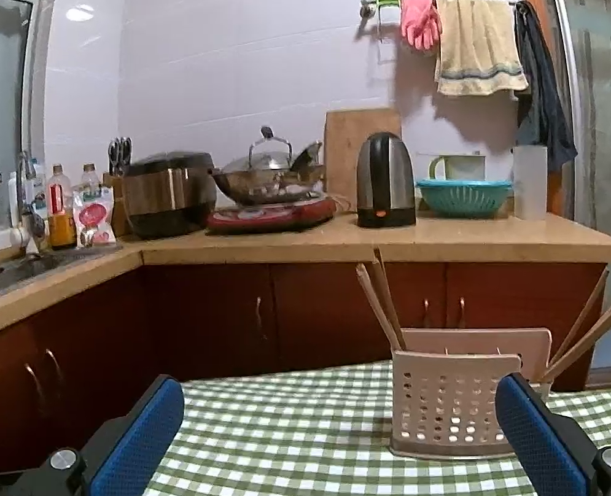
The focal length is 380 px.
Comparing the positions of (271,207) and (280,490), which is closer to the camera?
(280,490)

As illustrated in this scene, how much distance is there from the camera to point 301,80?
1280 mm

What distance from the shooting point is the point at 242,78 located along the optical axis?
1.338 m

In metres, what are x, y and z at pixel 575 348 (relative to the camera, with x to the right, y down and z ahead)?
(0.273, 0.100, 0.302)

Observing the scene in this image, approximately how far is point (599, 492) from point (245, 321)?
2.786 feet

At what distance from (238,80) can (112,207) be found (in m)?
0.667

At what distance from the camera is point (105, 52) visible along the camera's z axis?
4.476ft

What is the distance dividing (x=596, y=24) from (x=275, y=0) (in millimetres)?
1408

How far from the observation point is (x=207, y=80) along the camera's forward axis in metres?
1.376

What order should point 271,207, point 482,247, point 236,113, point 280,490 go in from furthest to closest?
1. point 236,113
2. point 271,207
3. point 482,247
4. point 280,490

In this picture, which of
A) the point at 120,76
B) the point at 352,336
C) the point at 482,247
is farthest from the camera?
the point at 120,76

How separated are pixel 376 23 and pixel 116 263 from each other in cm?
113.3

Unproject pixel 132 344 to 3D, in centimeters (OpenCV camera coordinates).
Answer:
(-43.8, 23.2, 86.0)

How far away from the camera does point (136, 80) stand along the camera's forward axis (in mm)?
1468

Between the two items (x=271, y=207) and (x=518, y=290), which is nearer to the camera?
(x=518, y=290)

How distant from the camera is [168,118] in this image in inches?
57.18

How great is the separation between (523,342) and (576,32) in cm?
160.7

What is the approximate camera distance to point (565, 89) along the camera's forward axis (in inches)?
43.12

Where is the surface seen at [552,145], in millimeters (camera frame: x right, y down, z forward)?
(774, -344, 985)

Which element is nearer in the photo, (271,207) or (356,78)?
(271,207)

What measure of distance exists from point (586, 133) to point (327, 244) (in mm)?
1324

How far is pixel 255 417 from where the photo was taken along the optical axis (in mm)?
504

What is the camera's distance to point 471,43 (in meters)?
1.009
